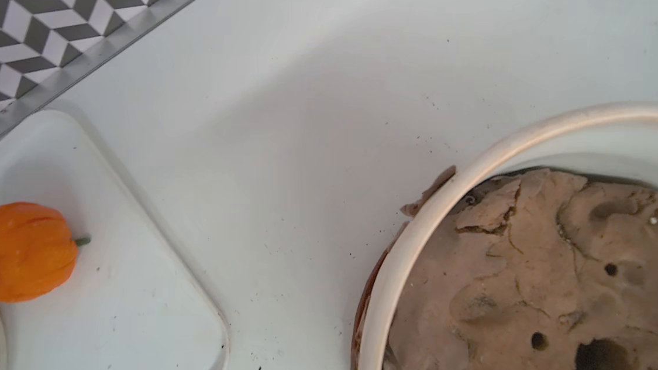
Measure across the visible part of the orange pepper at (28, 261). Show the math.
Actual span ≈ 6.3 cm
Edges: (6, 205), (42, 294)
Span in the image = sqrt((42 - 6)^2 + (294 - 205)^2) = 96 px
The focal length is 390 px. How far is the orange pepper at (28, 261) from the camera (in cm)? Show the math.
Distance = focal length * actual span / span in the image = 390 * 6.3 / 96 = 25.6 cm
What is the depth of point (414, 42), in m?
0.32
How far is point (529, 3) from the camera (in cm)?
31.9
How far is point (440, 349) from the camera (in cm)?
17.3
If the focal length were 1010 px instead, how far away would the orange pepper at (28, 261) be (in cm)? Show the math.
Distance = focal length * actual span / span in the image = 1010 * 6.3 / 96 = 66.3 cm
